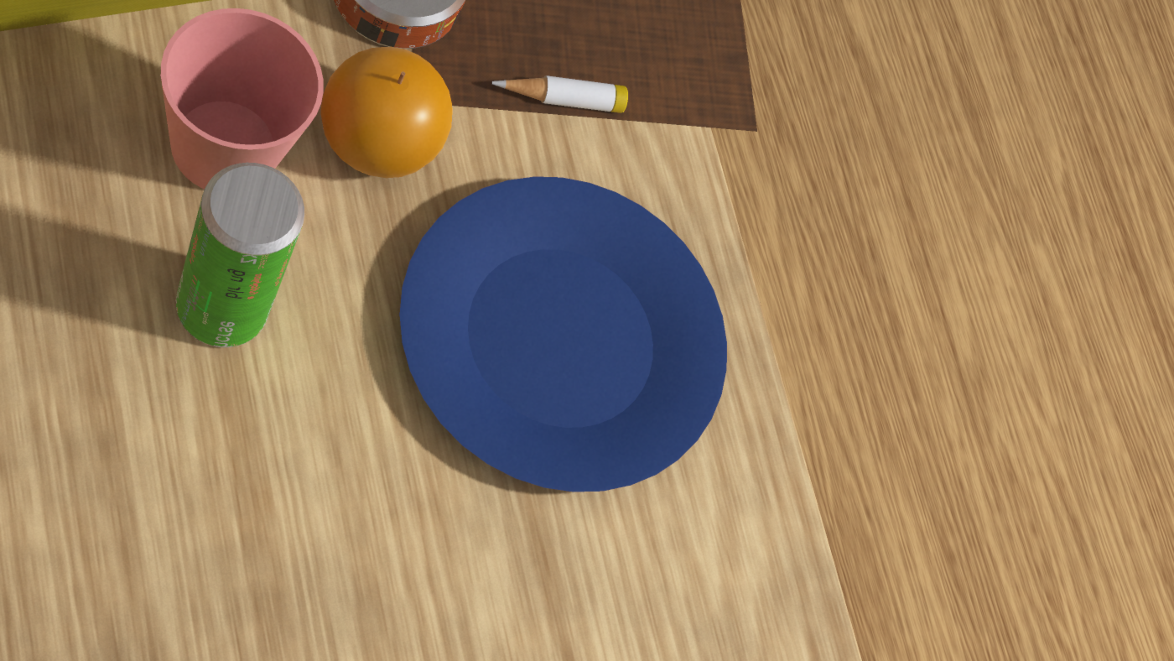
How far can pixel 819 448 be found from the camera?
2233mm

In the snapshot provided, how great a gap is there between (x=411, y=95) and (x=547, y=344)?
0.170 m

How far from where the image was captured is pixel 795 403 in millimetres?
2247

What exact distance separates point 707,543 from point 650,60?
33.1cm

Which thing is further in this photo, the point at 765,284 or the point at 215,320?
the point at 765,284

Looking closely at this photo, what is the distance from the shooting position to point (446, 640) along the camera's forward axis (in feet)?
3.413

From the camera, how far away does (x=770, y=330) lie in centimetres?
227.7

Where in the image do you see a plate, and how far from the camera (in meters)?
(563, 334), 1.133 meters

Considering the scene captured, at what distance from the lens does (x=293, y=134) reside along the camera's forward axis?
104.2cm

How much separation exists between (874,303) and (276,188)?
1466mm

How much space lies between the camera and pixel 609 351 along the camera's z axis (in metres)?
1.137

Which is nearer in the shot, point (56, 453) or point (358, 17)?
point (56, 453)

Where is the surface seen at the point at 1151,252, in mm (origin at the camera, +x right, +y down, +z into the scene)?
(758, -104, 2504)

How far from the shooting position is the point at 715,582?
43.44 inches

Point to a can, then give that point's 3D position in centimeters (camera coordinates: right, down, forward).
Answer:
(238,253), at (-17.8, -3.9, 95.4)

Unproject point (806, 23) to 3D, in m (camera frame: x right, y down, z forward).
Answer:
(0.291, -0.408, 2.479)

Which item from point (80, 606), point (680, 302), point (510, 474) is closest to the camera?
point (80, 606)

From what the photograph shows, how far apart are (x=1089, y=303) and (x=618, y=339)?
4.744 ft

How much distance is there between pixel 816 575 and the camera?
1.125 metres
